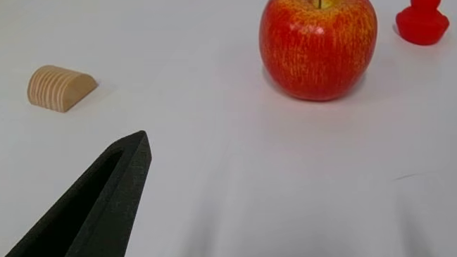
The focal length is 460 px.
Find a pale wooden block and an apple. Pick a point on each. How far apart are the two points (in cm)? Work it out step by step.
Pale wooden block: pixel (61, 86), depth ~ 28.3 cm
Apple: pixel (317, 20), depth ~ 27.7 cm
Difference across the image ~ 16.4 cm
Depth difference = 28.3 - 27.7 = 0.6 cm
Distance = sqrt(difference across the image**2 + depth difference**2) = sqrt(16.4**2 + 0.6**2) = 16.4 cm
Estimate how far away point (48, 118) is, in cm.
29.0
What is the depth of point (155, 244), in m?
0.218
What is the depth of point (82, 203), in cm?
9.9
